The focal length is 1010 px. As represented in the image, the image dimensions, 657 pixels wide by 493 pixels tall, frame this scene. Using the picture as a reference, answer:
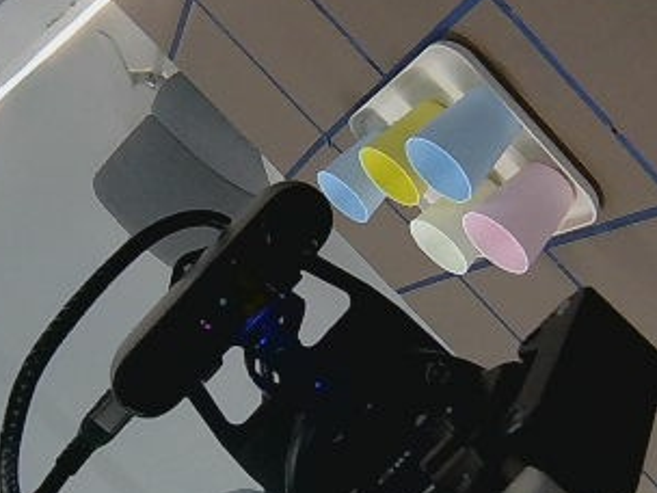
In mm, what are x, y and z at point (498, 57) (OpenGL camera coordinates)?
(143, 159, -879)

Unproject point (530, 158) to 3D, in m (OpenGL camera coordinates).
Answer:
(0.187, 0.080, -0.955)

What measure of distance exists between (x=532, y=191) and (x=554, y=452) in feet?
2.455

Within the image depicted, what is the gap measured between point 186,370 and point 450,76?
679 mm

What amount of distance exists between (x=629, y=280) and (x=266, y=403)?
748 mm

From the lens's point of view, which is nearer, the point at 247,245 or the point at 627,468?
the point at 627,468

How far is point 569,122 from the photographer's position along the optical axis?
87.4 cm

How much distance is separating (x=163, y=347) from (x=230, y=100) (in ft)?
3.754

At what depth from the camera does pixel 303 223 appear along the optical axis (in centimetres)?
30.6

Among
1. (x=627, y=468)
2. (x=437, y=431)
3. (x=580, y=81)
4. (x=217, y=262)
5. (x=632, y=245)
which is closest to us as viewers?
(x=627, y=468)

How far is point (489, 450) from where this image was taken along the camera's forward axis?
0.207 meters

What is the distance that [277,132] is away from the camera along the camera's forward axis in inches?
54.55

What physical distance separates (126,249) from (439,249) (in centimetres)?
70.7

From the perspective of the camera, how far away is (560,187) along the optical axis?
3.062 ft

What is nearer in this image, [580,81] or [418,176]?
[580,81]

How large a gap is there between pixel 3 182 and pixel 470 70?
5.971 ft

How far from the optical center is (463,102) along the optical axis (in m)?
0.914

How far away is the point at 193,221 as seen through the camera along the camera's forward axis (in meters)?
0.348

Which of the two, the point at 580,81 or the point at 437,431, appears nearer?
the point at 437,431

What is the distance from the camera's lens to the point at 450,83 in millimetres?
951

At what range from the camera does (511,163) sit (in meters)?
0.978

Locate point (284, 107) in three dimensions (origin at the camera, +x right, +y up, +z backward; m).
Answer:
(-0.057, 0.176, -1.302)

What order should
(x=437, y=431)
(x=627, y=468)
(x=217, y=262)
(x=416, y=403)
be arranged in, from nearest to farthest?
1. (x=627, y=468)
2. (x=437, y=431)
3. (x=416, y=403)
4. (x=217, y=262)
